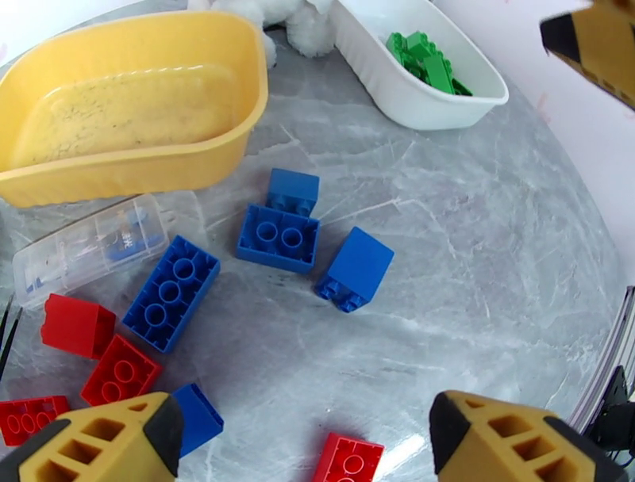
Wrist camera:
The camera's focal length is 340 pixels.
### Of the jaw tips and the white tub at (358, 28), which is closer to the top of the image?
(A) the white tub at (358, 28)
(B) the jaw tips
(A)

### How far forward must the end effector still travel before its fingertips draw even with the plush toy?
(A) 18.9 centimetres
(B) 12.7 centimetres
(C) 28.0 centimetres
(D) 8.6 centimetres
(C)

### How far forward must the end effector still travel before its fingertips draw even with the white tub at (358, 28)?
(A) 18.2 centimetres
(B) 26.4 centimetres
(B)

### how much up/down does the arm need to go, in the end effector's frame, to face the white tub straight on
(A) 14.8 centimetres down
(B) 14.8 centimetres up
(B)

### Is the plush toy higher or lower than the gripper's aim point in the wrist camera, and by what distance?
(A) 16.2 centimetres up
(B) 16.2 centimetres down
(A)

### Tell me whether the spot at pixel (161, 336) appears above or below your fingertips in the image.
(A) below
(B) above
(B)

